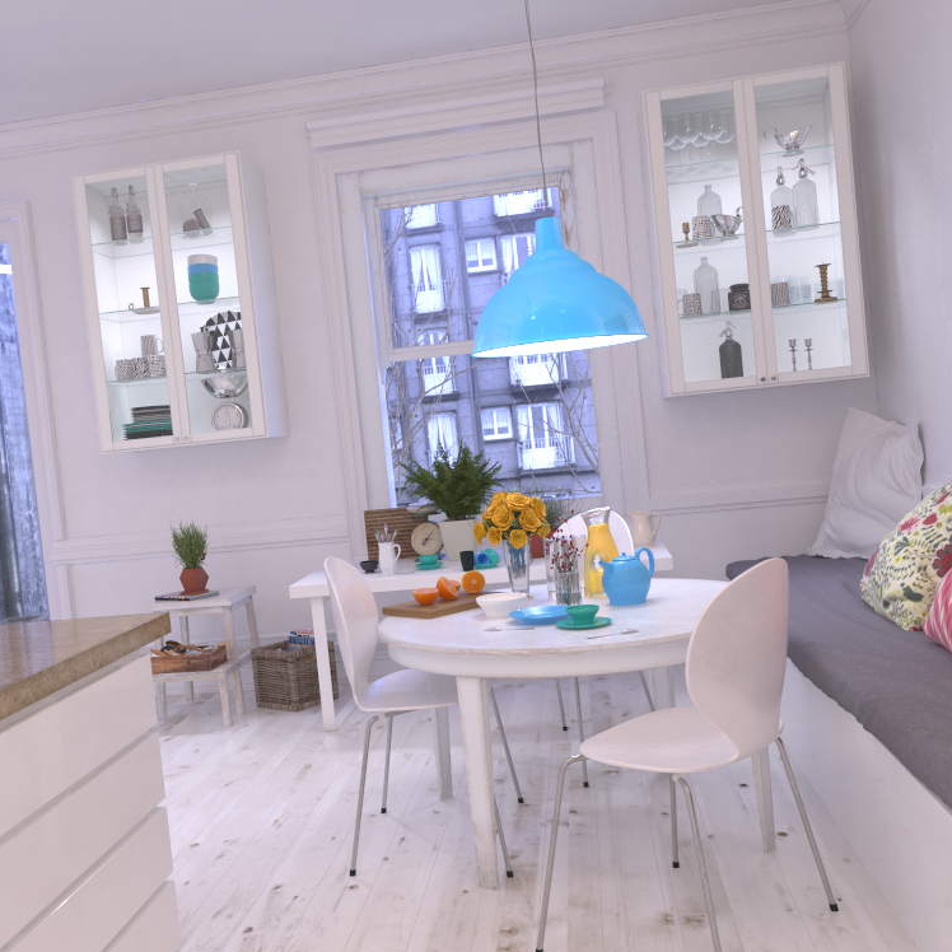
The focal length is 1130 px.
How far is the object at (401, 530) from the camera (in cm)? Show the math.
Edge pixels: (364, 520), (427, 520)
True size ≈ 29.0 cm
Size in the image = 427 - 364 = 63 px
Depth = focal length * true size / size in the image = 1130 * 29.0 / 63 = 520.2 cm
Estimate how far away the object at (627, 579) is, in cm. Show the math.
Edge pixels: (594, 559), (654, 559)
True size ≈ 17.3 cm
Size in the image = 654 - 594 = 60 px
Depth = focal length * true size / size in the image = 1130 * 17.3 / 60 = 325.8 cm
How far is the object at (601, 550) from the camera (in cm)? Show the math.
Edge pixels: (598, 508), (601, 593)
True size ≈ 26.1 cm
Size in the image = sqrt((601 - 598)^2 + (593 - 508)^2) = 85 px
Depth = focal length * true size / size in the image = 1130 * 26.1 / 85 = 347.0 cm
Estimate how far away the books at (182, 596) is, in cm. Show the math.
Edge pixels: (154, 598), (219, 593)
True size ≈ 29.9 cm
Size in the image = sqrt((219 - 154)^2 + (598 - 593)^2) = 65 px
Depth = focal length * true size / size in the image = 1130 * 29.9 / 65 = 519.8 cm
